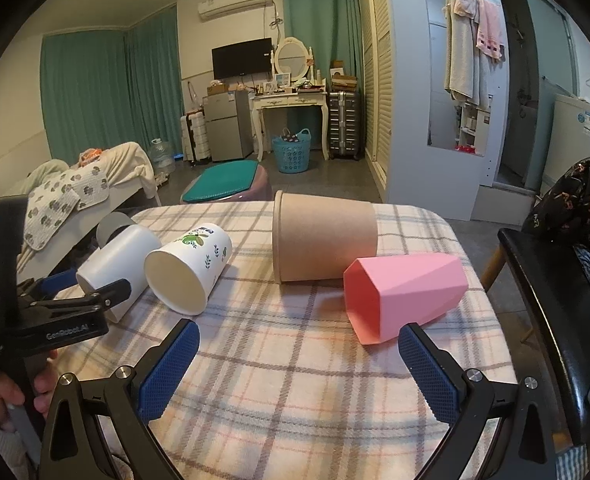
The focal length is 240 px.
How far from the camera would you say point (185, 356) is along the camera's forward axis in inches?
3.46

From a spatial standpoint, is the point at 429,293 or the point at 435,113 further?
the point at 435,113

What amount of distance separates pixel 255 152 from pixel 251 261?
271.7cm

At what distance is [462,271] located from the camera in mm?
162

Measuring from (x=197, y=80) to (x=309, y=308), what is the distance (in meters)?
3.288

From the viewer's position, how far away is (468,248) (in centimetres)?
104.6

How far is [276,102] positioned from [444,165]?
167.8cm

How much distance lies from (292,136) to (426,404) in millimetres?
2127

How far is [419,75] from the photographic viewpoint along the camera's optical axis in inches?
33.92

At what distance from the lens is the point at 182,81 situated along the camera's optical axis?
241.3 cm

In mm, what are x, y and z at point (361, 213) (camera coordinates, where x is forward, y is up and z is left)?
(199, 23, -57)

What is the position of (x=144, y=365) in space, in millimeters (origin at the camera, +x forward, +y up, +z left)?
(65, -44, 55)

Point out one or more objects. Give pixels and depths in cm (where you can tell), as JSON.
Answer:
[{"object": "black chair", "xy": [552, 303]}, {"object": "brown cup", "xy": [324, 240], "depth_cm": 19.0}, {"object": "pink cup", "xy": [405, 295], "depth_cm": 14.0}]

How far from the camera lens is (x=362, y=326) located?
0.178 meters

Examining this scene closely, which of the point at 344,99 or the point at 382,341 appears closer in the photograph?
the point at 382,341

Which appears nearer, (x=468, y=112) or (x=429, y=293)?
(x=429, y=293)

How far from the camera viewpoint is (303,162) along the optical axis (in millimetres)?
1983

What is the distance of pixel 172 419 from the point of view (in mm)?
121
